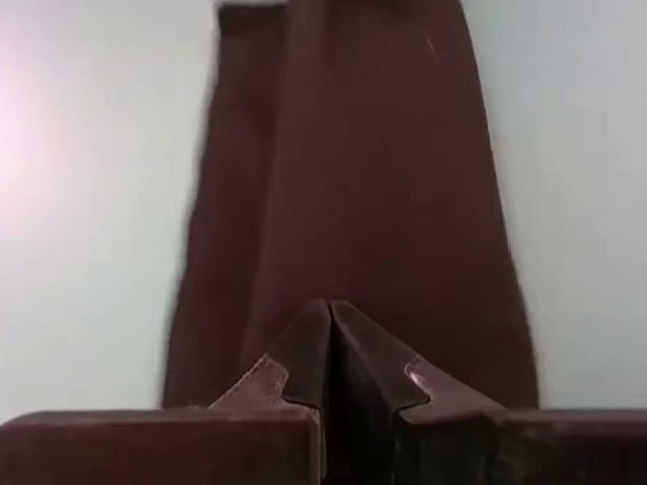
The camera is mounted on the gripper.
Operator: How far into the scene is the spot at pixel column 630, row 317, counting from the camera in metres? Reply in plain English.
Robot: Estimated at 0.158 m.
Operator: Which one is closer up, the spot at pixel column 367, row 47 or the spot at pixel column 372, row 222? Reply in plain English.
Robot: Closer: the spot at pixel column 372, row 222
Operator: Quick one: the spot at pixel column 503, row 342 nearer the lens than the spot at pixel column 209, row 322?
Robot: Yes.
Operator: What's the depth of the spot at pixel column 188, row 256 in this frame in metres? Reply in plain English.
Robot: I'd say 0.202 m.
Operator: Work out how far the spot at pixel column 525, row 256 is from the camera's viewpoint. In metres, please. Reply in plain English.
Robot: I'd estimate 0.174 m.
